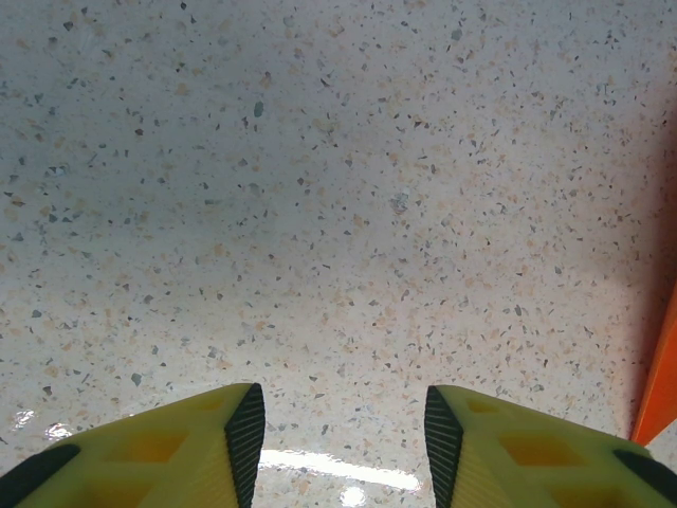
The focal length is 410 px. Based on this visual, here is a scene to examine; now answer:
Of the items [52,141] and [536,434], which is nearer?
[536,434]

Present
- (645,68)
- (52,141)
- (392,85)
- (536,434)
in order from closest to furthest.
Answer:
(536,434)
(52,141)
(392,85)
(645,68)

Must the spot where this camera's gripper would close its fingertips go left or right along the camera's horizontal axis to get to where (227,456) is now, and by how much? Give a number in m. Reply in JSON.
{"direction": "left", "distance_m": 0.020}

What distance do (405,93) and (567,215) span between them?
0.091 metres

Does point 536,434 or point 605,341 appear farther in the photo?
point 605,341

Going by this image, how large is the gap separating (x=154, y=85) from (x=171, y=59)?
0.035ft

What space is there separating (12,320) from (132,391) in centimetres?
4.5

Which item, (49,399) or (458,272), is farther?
(458,272)

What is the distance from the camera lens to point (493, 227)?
17.5cm

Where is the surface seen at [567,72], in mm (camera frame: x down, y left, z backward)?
(-79, -100, -178)

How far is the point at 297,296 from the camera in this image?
6.17 inches

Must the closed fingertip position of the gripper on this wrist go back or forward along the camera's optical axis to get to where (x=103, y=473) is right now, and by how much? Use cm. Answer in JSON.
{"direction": "back", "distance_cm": 3.6}

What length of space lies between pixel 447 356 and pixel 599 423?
0.091 metres

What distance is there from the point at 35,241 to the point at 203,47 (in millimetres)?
87

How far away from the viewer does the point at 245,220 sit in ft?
0.492

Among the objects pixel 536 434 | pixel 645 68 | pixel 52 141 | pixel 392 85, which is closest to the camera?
pixel 536 434

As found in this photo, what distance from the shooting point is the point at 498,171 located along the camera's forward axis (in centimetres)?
17.3

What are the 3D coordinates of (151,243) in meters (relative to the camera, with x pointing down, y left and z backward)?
(-0.003, 0.065, -0.143)

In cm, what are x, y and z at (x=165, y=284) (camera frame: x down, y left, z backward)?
(1.1, 6.1, -14.5)

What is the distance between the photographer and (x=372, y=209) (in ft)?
0.529

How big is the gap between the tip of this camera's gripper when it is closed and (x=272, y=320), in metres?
0.068

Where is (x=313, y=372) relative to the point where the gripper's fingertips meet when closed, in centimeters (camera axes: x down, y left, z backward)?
(1.2, 1.1, -6.7)

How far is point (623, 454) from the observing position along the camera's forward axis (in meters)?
0.061

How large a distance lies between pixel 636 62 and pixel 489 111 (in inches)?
3.14

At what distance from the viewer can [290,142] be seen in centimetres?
15.2

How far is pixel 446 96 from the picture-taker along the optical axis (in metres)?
0.165

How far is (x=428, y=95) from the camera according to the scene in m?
0.163
